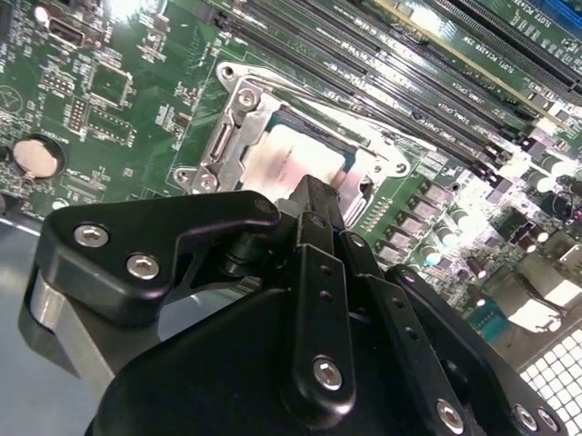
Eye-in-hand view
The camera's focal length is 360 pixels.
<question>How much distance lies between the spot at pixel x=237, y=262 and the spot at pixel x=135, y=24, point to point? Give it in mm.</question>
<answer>117 mm.</answer>
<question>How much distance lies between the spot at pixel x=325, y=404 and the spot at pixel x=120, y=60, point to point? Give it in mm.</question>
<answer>163 mm.</answer>
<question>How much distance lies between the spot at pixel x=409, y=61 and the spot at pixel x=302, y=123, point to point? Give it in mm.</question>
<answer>54 mm.</answer>
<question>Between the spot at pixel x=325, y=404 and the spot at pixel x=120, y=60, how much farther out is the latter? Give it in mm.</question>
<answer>100 mm.</answer>
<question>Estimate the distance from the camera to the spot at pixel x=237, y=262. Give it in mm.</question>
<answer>107 mm.</answer>
